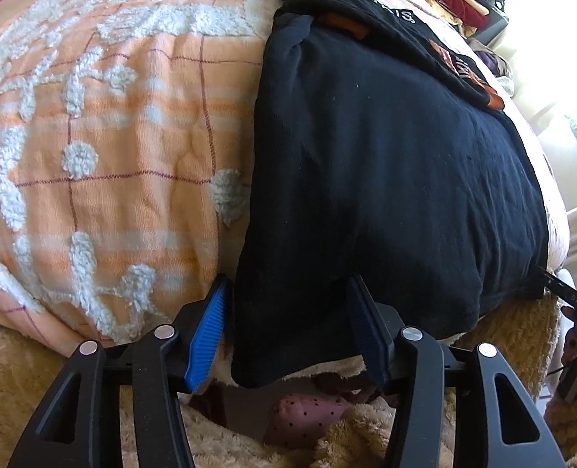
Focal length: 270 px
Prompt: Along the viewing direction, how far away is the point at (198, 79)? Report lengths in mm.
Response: about 116 mm

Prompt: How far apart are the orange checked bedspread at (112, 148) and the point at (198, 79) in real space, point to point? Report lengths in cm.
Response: about 5.6 cm

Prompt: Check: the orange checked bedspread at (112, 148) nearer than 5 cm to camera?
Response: no

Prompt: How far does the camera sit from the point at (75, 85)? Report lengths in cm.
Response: about 8.9 cm

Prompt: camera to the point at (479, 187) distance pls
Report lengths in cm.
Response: about 18.2 cm

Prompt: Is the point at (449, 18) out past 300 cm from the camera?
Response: no

